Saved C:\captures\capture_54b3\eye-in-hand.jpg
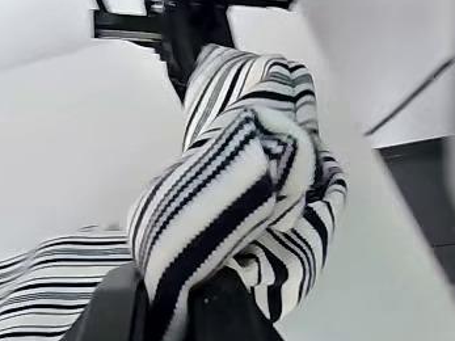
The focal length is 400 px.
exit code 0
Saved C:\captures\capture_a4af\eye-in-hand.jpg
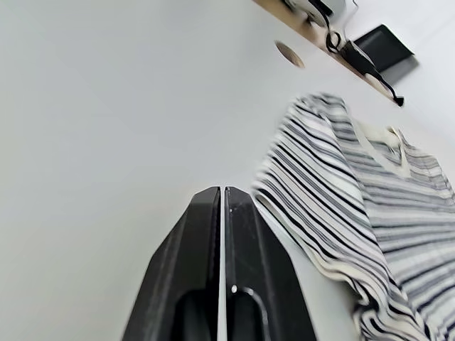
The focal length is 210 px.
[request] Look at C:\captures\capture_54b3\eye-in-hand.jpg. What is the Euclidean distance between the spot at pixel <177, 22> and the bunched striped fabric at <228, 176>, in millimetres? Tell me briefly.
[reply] Somewhere around 209 millimetres.
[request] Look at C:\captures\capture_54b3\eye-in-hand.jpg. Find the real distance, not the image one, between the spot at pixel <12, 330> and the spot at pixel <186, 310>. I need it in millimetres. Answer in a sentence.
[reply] The distance is about 222 millimetres.
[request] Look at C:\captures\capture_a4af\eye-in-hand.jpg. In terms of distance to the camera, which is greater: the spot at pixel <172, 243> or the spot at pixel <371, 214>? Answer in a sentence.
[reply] The spot at pixel <371, 214> is deeper.
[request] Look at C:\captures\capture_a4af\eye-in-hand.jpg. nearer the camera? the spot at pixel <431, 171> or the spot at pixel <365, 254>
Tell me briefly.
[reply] Closer: the spot at pixel <365, 254>
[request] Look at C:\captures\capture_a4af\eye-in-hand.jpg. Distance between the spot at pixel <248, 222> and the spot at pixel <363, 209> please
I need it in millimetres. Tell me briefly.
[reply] About 134 millimetres.
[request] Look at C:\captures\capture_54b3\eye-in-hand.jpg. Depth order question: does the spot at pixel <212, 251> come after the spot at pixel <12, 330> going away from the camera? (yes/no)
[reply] No
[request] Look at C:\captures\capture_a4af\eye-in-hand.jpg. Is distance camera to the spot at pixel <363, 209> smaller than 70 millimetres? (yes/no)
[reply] No
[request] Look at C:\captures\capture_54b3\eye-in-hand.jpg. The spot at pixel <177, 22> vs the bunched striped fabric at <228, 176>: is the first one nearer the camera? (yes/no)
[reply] No
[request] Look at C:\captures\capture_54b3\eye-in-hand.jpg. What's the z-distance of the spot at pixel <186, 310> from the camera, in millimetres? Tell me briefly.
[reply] 66 millimetres, roughly.
